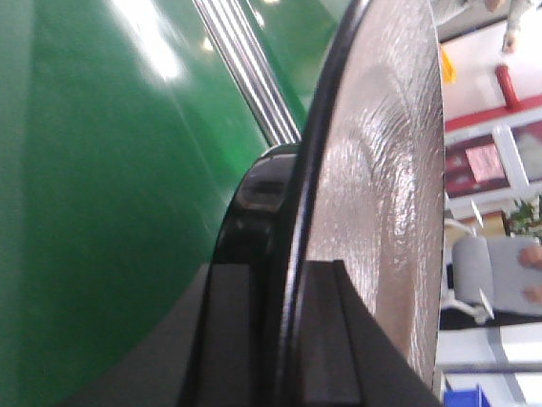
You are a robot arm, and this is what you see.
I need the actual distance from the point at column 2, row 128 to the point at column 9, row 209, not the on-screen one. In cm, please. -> about 4.7 centimetres
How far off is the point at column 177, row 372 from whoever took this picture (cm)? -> about 7.2 centimetres
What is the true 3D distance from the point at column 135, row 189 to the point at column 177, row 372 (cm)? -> about 28.8 centimetres
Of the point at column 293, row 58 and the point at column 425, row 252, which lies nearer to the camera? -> the point at column 425, row 252
